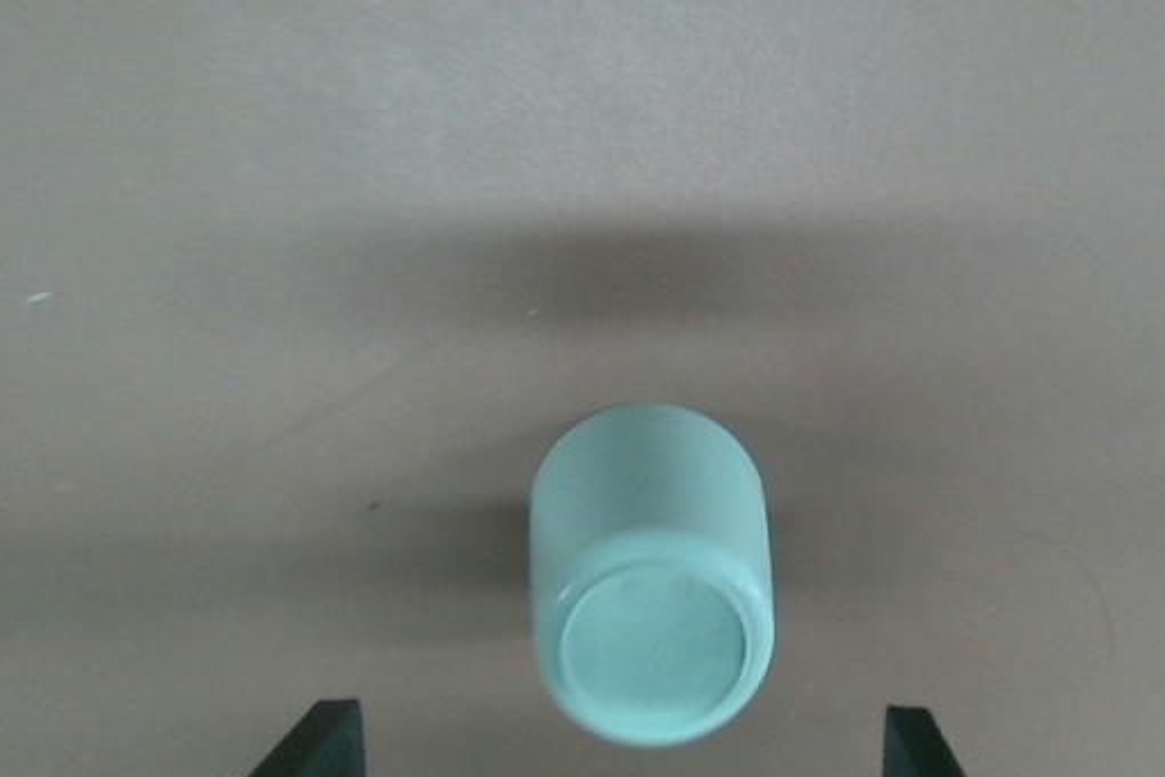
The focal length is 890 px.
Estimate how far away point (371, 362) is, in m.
0.263
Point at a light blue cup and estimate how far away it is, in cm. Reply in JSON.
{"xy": [647, 517], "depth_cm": 21.0}
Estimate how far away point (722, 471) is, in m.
0.248
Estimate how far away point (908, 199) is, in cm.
26.2
